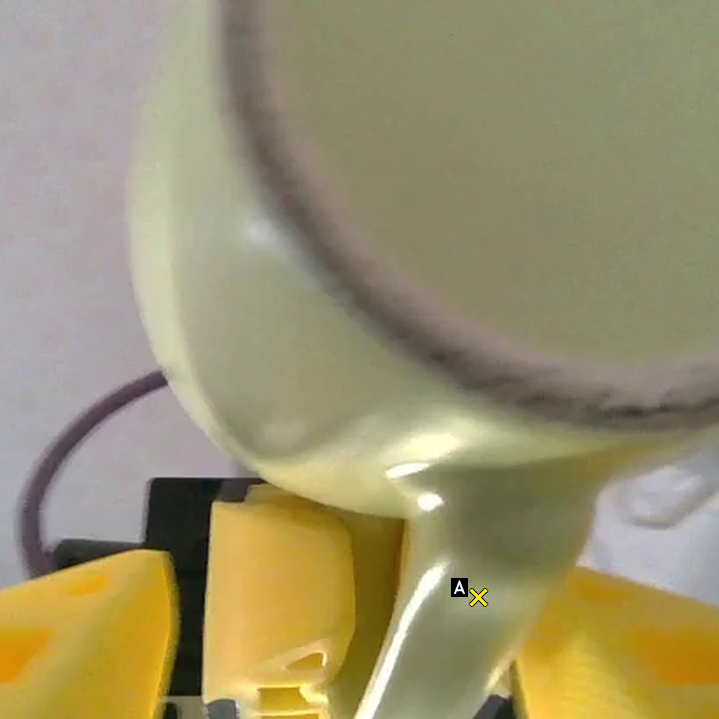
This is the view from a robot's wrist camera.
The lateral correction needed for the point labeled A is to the right.
